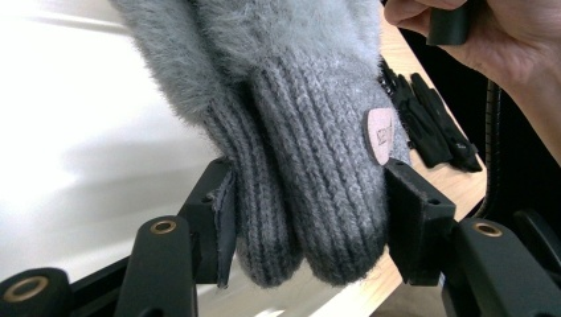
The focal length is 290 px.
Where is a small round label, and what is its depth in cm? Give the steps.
Location: (380, 135)
Edge pixels: (380, 108), (380, 164)
Span in pixels = 164 − 108 = 56 px
True span ≈ 1.7 cm
Distance from the camera = focal length × true span / span in pixels = 290 × 1.7 / 56 = 8.8 cm
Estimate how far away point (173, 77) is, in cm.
8.4
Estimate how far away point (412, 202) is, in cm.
7.6
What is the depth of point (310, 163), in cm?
7.8
